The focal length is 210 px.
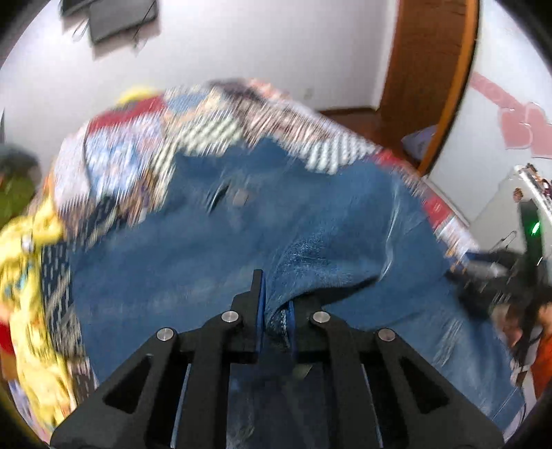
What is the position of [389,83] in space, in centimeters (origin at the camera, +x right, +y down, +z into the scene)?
(107.8, -132.6, 147.1)

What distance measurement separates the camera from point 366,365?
0.062 meters

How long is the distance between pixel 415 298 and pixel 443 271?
0.070 m

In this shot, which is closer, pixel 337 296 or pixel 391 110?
pixel 337 296

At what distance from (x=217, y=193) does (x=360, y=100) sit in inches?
83.75

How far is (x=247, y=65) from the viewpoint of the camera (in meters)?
1.102

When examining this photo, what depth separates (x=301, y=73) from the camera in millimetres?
1305

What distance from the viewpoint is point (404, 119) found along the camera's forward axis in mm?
1532

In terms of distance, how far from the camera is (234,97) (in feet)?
1.565

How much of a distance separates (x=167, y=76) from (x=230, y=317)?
138.0cm

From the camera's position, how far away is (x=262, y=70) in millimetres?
1175

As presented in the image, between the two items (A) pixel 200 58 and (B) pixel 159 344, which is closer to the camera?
(B) pixel 159 344

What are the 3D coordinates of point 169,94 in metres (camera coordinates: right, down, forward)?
(-0.321, -0.386, 0.492)

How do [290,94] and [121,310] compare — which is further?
[290,94]

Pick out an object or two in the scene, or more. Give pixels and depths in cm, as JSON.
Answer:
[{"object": "blue denim jacket", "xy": [206, 242], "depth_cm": 23.0}, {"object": "patchwork bedspread", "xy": [144, 138], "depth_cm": 40.9}]

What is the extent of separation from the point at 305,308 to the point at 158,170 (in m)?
0.381

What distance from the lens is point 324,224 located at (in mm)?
235

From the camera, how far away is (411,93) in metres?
1.316
